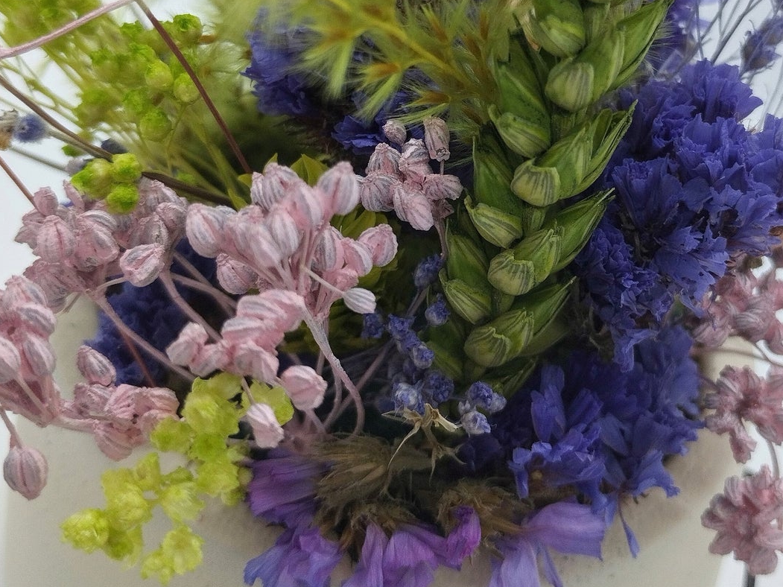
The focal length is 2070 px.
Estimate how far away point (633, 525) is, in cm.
21.6
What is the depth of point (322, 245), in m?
0.171
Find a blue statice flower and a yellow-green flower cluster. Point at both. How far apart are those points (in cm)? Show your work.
Blue statice flower: at (694, 198), depth ≈ 19.1 cm
Yellow-green flower cluster: at (178, 484), depth ≈ 18.0 cm
Offset across the image ≈ 5.2 cm
Depth offset = 19.1 - 18.0 = 1.1 cm
Distance = sqrt(offset across the image^2 + depth offset^2) = sqrt(5.2^2 + 1.1^2) = 5.3 cm
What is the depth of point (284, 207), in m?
0.167
